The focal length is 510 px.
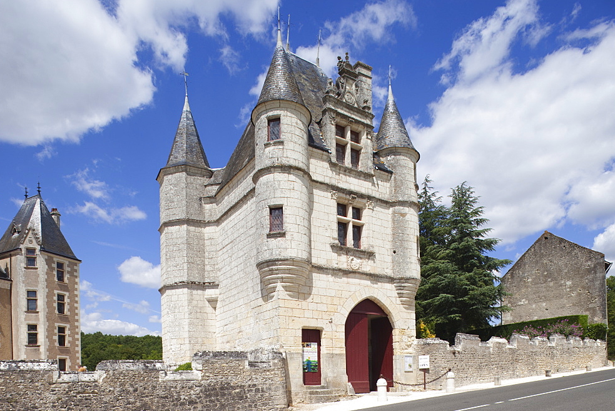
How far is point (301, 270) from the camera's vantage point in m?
15.4

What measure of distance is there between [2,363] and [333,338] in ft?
30.4

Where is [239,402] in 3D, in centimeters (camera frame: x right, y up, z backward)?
(-164, -478, -1246)

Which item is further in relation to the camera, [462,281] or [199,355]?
[462,281]

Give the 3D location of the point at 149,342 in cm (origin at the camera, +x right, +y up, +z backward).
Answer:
(-1711, -1486, -5573)

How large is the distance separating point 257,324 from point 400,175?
25.5ft

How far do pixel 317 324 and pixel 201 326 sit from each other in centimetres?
519

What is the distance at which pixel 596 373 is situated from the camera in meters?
21.1

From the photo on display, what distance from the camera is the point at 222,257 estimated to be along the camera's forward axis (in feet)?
63.0

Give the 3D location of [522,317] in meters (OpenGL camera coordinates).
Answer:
(14.01, -7.31, -33.62)

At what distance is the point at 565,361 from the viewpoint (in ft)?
79.3

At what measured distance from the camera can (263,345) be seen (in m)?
15.4

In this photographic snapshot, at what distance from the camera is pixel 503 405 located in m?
11.5

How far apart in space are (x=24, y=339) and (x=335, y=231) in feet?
59.0

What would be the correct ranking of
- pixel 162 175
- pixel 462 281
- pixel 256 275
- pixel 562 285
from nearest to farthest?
pixel 256 275 < pixel 162 175 < pixel 462 281 < pixel 562 285

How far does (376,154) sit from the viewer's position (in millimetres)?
19902

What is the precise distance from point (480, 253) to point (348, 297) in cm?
1358

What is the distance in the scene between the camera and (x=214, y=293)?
1916 cm

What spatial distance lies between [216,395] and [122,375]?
2331 mm

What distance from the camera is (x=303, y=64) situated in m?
21.2

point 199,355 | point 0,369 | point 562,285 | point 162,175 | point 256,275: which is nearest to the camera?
point 0,369

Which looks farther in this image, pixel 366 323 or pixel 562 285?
pixel 562 285

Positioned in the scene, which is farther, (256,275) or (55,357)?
(55,357)
